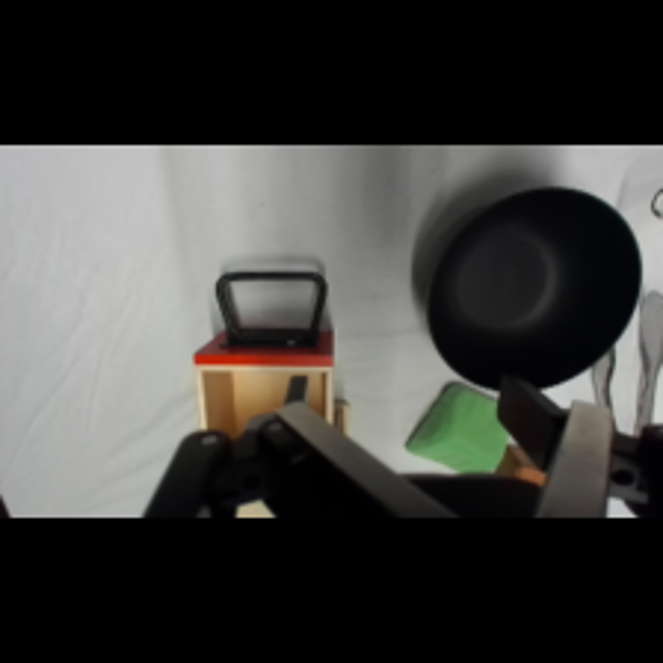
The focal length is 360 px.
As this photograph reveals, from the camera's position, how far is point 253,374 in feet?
1.30

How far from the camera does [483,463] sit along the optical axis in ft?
1.29

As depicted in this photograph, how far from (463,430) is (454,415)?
1.8 centimetres

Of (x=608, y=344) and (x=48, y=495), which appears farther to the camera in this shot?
(x=48, y=495)

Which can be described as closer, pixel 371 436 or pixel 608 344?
pixel 608 344

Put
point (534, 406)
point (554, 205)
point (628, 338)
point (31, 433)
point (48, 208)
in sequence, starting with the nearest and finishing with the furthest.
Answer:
point (534, 406) < point (554, 205) < point (48, 208) < point (628, 338) < point (31, 433)

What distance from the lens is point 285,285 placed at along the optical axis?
0.37 m

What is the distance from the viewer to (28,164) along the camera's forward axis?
0.33m

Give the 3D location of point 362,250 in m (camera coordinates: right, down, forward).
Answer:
(0.030, -0.085, 0.355)

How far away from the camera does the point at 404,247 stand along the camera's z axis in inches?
13.92

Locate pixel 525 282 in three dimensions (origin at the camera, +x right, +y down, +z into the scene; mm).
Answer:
(195, -54, 362)

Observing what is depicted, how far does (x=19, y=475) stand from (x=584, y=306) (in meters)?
0.68

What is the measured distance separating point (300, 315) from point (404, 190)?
159 millimetres

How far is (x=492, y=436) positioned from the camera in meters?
0.39

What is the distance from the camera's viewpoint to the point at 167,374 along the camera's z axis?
0.40m

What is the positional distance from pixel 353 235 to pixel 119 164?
0.742 ft

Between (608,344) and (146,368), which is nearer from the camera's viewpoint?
(608,344)

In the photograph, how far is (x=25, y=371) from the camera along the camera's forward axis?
0.40 meters

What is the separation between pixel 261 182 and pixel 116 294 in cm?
19.1

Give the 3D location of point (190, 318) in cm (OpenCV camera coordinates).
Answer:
(-15.1, -1.9, 38.0)

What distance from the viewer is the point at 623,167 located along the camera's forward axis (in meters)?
0.33

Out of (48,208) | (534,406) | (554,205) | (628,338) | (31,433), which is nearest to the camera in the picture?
(534,406)

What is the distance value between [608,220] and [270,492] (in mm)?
337
